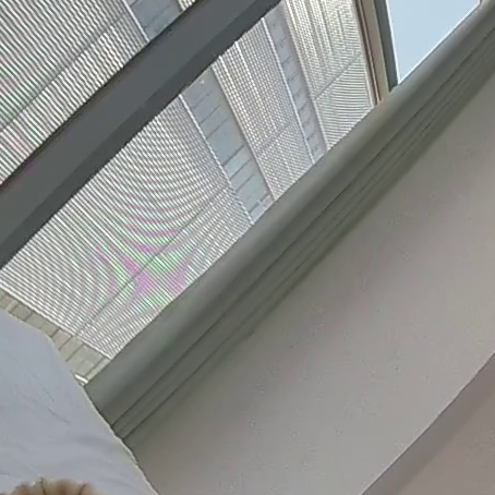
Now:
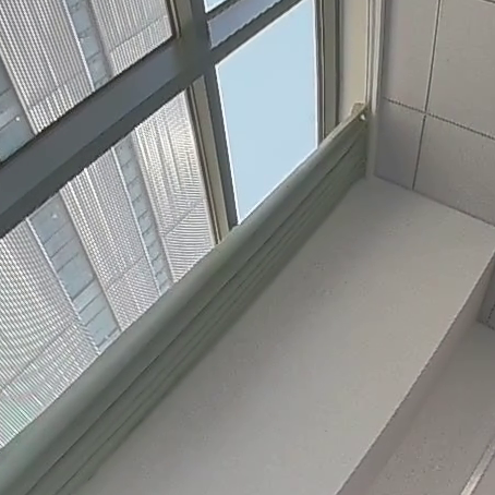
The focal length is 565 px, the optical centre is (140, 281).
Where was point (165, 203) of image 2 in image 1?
[317, 64]
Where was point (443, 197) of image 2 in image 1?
out of view
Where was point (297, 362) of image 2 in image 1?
[456, 226]
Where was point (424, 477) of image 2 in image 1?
out of view
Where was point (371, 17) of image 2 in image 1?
out of view
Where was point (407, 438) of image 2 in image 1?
out of view
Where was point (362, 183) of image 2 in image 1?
out of view
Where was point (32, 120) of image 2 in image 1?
out of view
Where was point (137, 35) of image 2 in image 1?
out of view
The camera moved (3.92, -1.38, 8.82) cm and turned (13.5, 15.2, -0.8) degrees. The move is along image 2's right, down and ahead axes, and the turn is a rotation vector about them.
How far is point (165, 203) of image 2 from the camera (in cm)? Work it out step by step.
In image 1: (317, 64)
Lens distortion: too large to triangulate
Depth ≈ 202.2 cm
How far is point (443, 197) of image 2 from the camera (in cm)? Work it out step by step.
In image 1: out of view, so can't triangulate
Depth ≈ 254.3 cm
